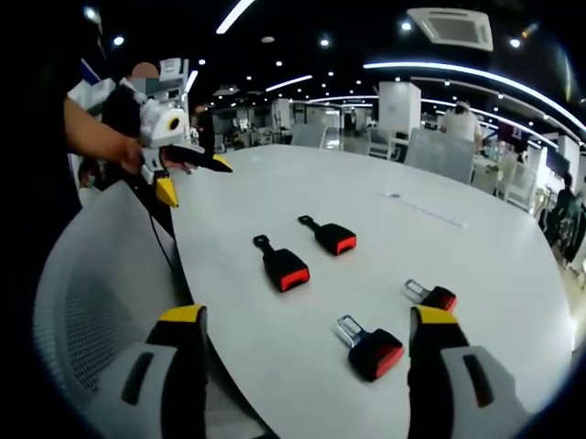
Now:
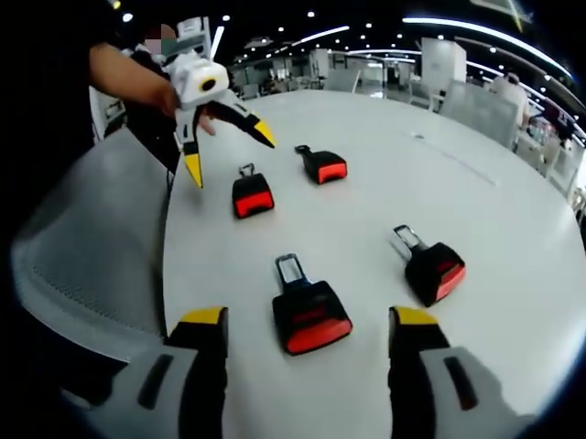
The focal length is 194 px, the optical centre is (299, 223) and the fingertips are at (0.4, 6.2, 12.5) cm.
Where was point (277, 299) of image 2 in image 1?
[354, 348]
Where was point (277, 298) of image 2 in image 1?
[354, 347]
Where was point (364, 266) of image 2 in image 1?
[393, 313]
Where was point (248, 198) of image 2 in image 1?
[290, 275]
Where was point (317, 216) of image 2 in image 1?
[345, 283]
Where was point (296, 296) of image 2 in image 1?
[369, 341]
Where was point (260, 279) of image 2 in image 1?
[325, 340]
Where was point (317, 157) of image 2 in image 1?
[327, 231]
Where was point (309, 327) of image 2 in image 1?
[384, 358]
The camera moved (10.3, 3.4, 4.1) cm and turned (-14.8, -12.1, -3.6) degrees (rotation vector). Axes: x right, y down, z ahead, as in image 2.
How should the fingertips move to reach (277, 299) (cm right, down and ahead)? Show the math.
Match in image 1: (354, 348)
Lens distortion: too large to triangulate
Estimated depth ≈ 13.6 cm
Right of the camera ≈ -1.6 cm
Down from the camera ≈ 5.7 cm
Offset = (right, down, depth) - fingertips = (-1.6, 5.7, 13.6) - (0.4, 6.2, 12.5) = (-2.0, -0.5, 1.1) cm
Is that point where the fingertips would close? maybe
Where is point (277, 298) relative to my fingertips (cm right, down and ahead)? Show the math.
Match in image 1: (354, 347)
Lens distortion: too large to triangulate
Estimated depth ≈ 13.7 cm
Right of the camera ≈ -1.6 cm
Down from the camera ≈ 5.6 cm
Offset = (right, down, depth) - fingertips = (-1.6, 5.6, 13.7) - (0.4, 6.2, 12.5) = (-2.0, -0.6, 1.2) cm
Is that point where the fingertips would close? maybe
